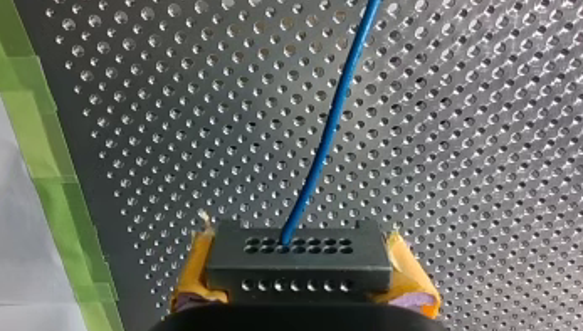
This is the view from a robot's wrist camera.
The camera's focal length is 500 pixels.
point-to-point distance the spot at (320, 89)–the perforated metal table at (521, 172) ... 19.8 cm
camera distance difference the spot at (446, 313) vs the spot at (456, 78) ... 13.6 cm
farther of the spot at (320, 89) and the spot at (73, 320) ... the spot at (73, 320)
